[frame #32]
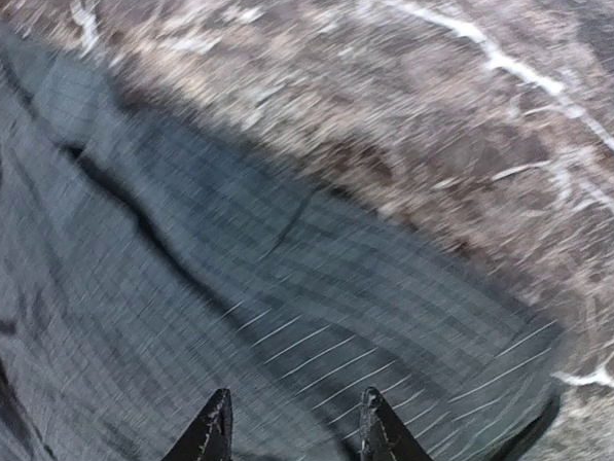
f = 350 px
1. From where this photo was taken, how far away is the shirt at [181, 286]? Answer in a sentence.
It's 201 mm away.
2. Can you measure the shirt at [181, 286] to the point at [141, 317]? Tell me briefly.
~37 mm
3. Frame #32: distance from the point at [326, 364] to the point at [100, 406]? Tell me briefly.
About 179 mm.
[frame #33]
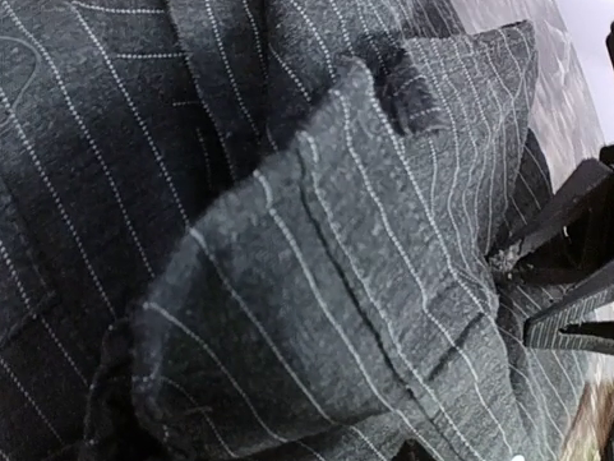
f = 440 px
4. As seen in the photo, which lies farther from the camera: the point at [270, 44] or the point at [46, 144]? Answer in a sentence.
The point at [270, 44] is deeper.
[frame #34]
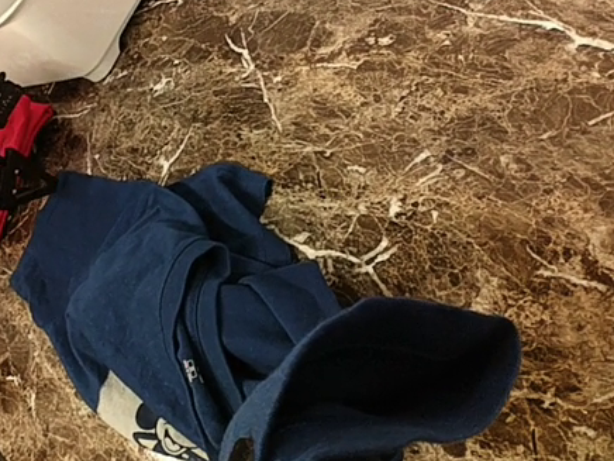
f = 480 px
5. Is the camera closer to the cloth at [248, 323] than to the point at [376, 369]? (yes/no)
No.
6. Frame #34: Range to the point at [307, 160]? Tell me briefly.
394 mm or so.
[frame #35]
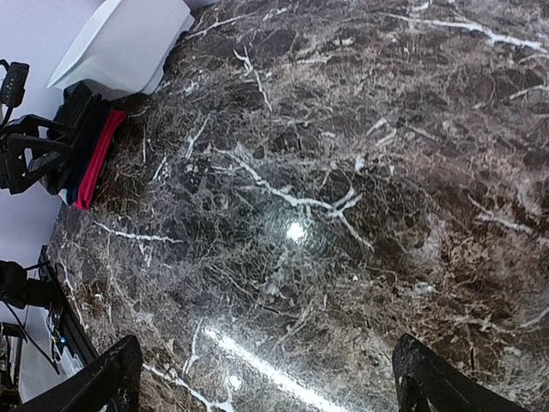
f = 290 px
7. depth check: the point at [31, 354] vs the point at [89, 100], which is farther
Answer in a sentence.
The point at [31, 354] sits farther back.
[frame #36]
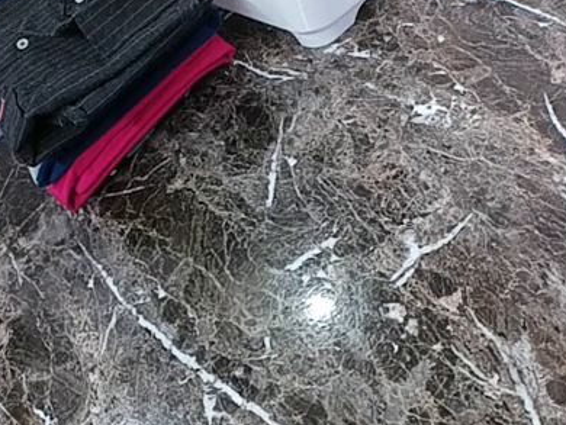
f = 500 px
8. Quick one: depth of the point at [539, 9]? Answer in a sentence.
The depth is 385 mm.
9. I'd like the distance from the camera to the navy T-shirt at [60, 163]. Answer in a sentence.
I'd estimate 398 mm.
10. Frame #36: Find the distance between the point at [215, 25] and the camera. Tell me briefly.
Approximately 423 mm.
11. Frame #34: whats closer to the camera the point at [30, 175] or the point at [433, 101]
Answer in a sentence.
The nearer one is the point at [433, 101].
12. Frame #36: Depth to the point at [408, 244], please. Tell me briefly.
Roughly 315 mm from the viewpoint.
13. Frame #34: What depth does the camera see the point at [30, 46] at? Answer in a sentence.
That's 491 mm.
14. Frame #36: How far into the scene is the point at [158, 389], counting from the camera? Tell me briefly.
313 mm, roughly.
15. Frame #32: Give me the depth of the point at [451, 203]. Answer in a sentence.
It's 193 mm away.
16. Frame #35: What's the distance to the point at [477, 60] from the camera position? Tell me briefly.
Somewhere near 210 mm.
